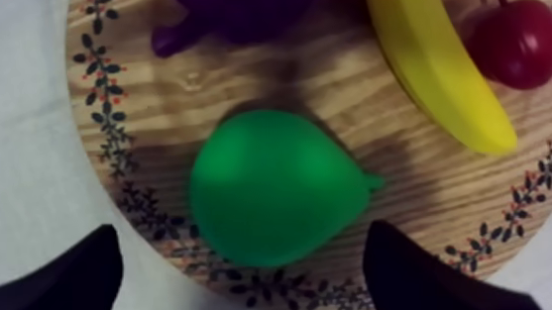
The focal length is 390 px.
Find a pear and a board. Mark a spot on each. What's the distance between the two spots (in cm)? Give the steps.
Pear: pixel (271, 186), depth: about 13.9 cm
Board: pixel (153, 92), depth: about 18.2 cm
Gap in the image plane: about 7.0 cm
Depth gap = 18.2 - 13.9 = 4.3 cm
Straight-line distance = sqrt(gap in the image plane^2 + depth gap^2) = sqrt(7.0^2 + 4.3^2) = 8.2 cm
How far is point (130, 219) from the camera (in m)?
0.187
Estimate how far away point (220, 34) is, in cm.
15.6
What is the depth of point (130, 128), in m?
0.183
